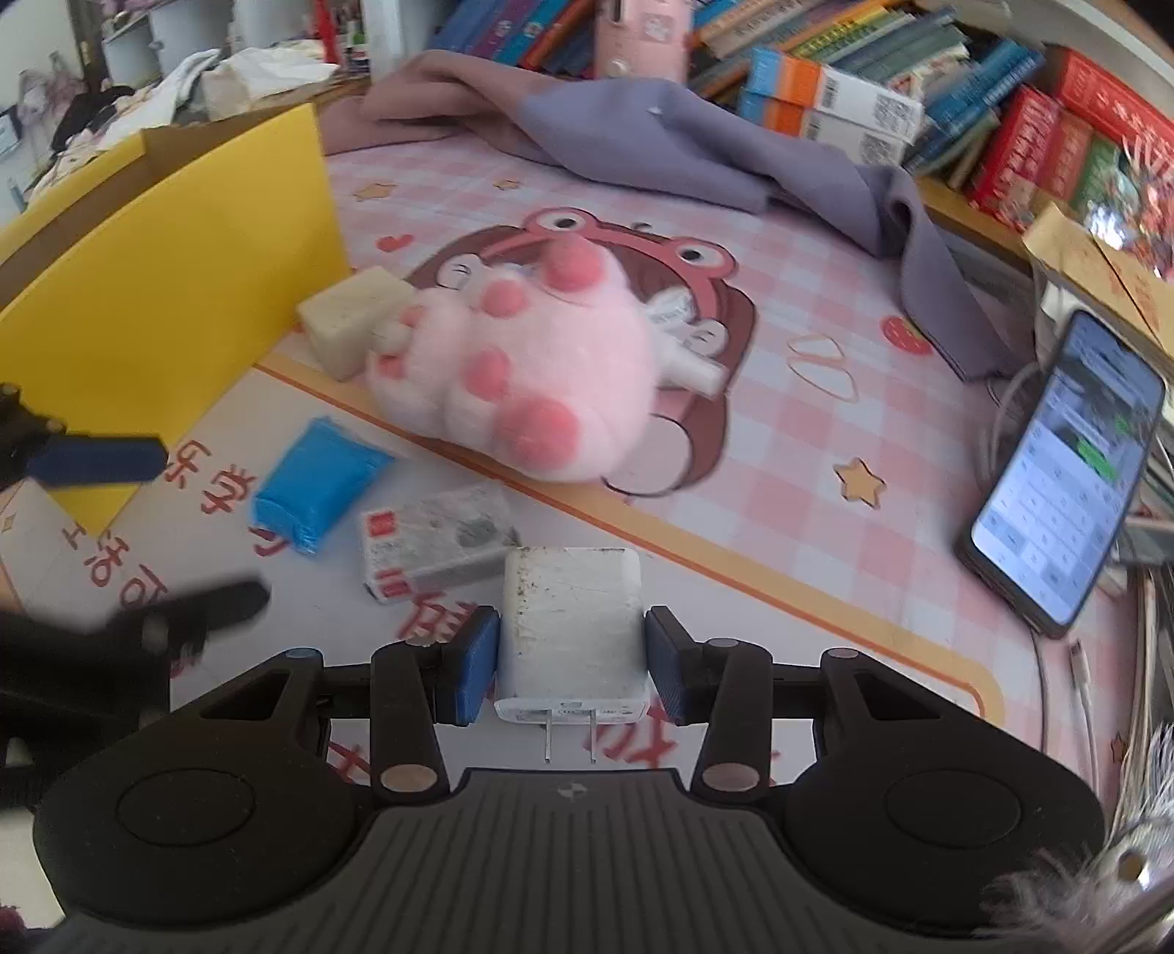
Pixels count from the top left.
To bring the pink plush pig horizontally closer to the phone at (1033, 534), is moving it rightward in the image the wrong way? no
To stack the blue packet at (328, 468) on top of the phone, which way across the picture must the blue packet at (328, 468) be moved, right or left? right
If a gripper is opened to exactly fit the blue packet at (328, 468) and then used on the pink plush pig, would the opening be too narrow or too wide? too narrow
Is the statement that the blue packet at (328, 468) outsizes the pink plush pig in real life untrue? yes
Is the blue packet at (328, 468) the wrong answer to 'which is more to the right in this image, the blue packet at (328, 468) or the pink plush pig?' yes
